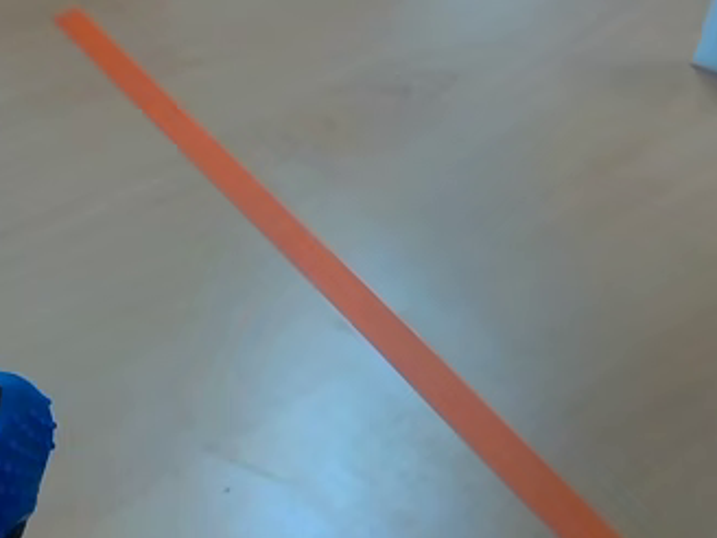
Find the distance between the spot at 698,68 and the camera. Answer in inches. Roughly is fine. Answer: 21 inches
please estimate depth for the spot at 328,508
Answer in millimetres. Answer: 323 millimetres
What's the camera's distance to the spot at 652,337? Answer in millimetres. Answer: 388 millimetres
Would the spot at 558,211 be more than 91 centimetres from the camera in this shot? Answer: No
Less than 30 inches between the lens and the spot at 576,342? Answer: Yes
